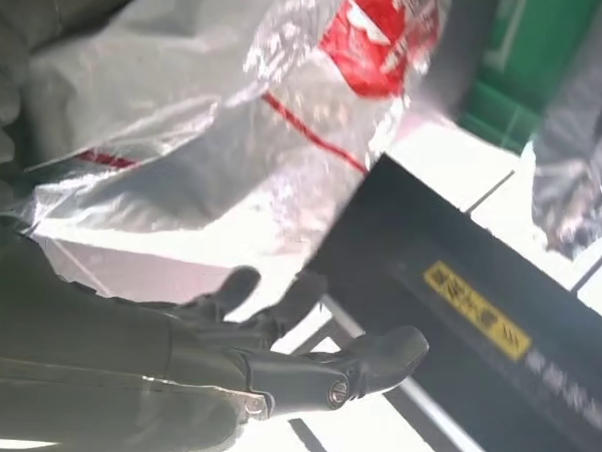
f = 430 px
Operator: Estimate, in the real 3D scene, the distance from pixel [523, 442] to pixel [551, 368]. I need it in centimeters. Roughly is fine.
Robot: Roughly 6 cm
Operator: Estimate, in the real 3D scene, the distance from pixel [458, 115] to pixel [576, 139]. I need it in centimeters. Roughly is fine.
Robot: Roughly 21 cm
Operator: Estimate, in the real 3D scene, the distance from pixel [594, 395] to pixel [545, 283]. I need it in centimeters. Roughly is fine.
Robot: Roughly 8 cm
Operator: Need the closer of pixel [523, 442] and pixel [458, 115] to the camera.
Robot: Pixel [523, 442]
Operator: Checking: how far is pixel [545, 283] from my camera right now? I need it in centimeters. Roughly is fine.
Robot: Roughly 33 cm
Operator: is the camera less than 40 cm away from pixel [594, 395]
True or false?
Robot: True
